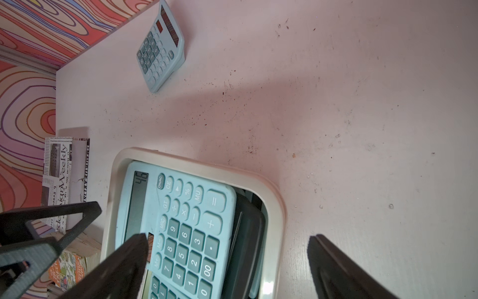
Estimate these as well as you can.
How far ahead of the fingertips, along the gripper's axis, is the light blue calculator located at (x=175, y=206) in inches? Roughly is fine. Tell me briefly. 3 inches from the fingertips.
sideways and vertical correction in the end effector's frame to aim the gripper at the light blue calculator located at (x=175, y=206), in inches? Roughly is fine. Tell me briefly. The gripper should go 3 inches left and 2 inches down.
